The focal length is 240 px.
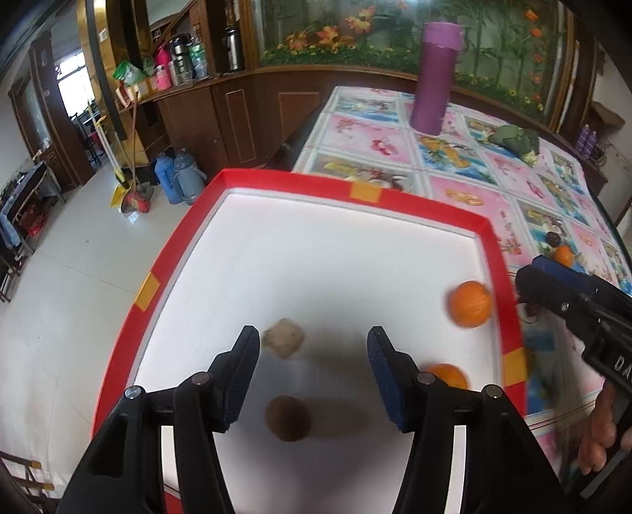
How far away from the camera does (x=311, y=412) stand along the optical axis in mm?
121

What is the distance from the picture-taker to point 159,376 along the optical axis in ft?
0.415

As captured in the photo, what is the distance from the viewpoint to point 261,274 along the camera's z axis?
0.569ft

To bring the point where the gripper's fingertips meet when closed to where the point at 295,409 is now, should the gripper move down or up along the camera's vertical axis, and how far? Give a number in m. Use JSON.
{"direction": "down", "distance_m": 0.036}

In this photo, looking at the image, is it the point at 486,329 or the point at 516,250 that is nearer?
the point at 486,329

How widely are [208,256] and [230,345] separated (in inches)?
3.05

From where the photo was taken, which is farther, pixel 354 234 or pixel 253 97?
pixel 253 97

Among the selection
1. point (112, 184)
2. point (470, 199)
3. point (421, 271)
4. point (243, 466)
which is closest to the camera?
point (243, 466)

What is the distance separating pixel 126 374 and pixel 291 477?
0.403 ft

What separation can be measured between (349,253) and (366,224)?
0.037m

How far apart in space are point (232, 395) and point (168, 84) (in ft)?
5.701

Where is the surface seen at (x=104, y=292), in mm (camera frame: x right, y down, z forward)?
(-1264, 149, 1066)

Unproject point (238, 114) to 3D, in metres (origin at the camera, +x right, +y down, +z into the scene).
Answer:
(-0.424, -0.871, 1.143)

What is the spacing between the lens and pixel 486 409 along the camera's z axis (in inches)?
2.11

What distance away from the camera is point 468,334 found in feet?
0.488

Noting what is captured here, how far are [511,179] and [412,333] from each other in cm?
35.2

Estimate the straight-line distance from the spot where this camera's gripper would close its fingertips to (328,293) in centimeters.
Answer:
4.1

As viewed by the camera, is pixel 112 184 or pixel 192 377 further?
pixel 112 184

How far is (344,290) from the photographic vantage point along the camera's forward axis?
0.167 meters

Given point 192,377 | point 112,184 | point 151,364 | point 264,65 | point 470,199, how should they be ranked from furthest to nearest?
point 112,184
point 264,65
point 470,199
point 151,364
point 192,377

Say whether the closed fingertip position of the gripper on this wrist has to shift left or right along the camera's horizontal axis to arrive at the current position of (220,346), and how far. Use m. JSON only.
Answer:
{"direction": "left", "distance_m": 0.059}

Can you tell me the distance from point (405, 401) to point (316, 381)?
73 millimetres

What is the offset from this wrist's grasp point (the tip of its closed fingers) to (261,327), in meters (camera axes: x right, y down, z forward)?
(-0.033, 0.004, 0.020)

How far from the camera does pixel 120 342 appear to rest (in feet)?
0.371

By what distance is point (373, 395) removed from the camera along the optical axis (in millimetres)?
127

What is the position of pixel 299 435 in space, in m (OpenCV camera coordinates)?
(-0.007, 0.084, 0.102)

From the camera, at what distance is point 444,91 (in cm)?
28.2
